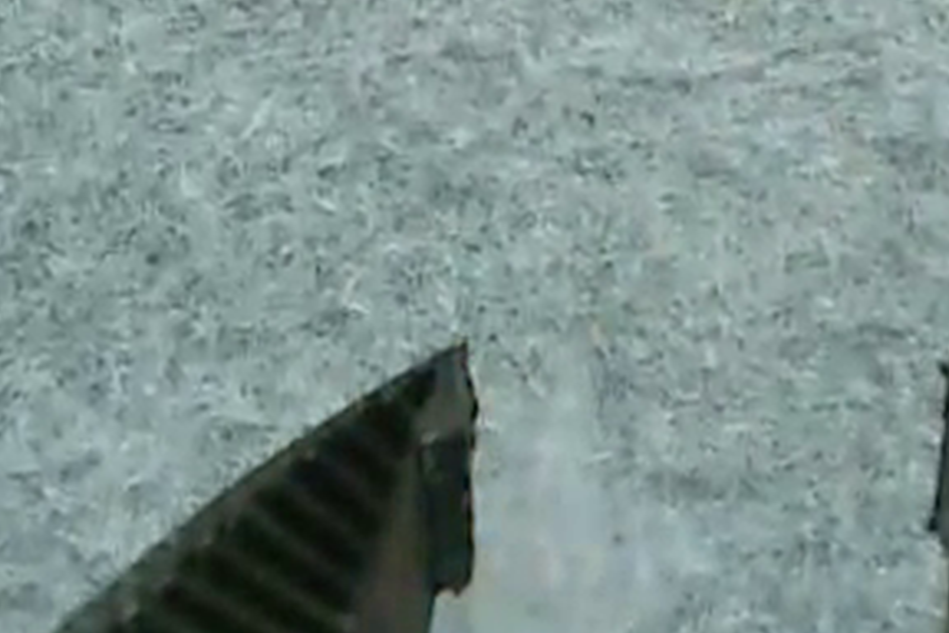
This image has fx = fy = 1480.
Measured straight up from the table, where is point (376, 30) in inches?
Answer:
0 inches
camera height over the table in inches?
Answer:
7 inches
